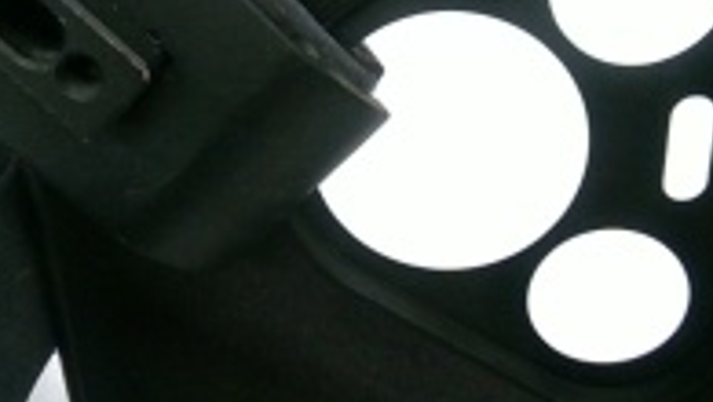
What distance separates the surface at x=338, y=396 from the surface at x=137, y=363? approximately 2 centimetres
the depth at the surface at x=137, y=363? approximately 8 centimetres
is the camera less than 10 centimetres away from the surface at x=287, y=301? yes
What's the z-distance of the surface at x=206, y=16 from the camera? approximately 6 centimetres
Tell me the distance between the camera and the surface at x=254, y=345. approximately 8 centimetres
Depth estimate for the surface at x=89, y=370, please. approximately 8 centimetres
